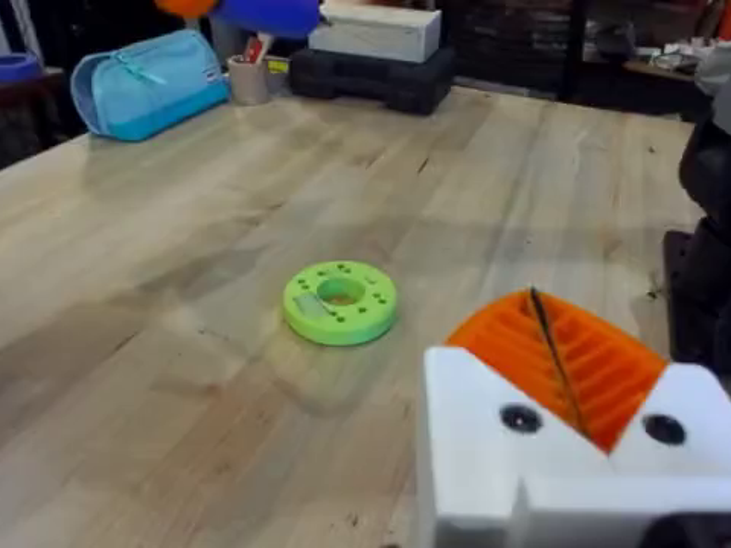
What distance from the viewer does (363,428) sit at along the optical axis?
344mm

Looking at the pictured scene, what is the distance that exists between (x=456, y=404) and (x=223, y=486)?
0.24m

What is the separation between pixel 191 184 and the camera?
2.038ft

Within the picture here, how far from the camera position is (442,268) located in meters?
0.49

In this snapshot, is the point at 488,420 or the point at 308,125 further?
the point at 308,125

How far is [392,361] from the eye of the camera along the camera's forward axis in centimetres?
39.3

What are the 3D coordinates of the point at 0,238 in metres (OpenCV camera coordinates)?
(-0.334, -0.033, 0.526)

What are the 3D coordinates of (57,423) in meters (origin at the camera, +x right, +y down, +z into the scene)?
(-0.190, 0.093, 0.349)

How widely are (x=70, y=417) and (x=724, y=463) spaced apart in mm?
365

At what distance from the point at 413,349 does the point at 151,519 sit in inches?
7.86

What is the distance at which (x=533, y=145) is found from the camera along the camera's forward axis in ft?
2.44

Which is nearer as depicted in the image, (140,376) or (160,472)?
(160,472)

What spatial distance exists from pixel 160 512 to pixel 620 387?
0.27m

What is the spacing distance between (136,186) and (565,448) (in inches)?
23.94

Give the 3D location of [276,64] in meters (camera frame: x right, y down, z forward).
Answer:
(-0.152, -0.361, 0.956)

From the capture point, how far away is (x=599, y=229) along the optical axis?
1.818 ft

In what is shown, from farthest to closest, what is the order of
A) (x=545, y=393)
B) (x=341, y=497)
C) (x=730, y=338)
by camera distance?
(x=730, y=338) > (x=341, y=497) > (x=545, y=393)

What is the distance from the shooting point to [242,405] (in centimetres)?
36.1

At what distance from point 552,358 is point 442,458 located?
0.05m

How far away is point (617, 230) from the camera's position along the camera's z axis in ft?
1.81

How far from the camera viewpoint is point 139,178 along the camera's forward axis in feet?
2.08

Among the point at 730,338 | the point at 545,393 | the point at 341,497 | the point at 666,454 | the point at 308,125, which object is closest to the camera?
the point at 666,454

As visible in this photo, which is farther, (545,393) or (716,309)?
(716,309)
